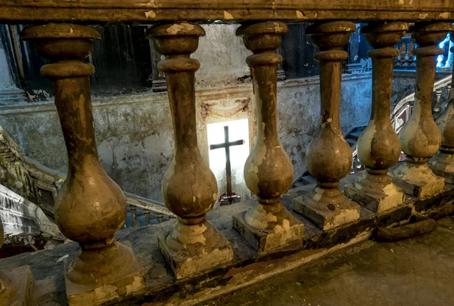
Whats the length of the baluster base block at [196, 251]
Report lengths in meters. About 0.19 metres
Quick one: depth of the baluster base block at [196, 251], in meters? About 1.23 metres
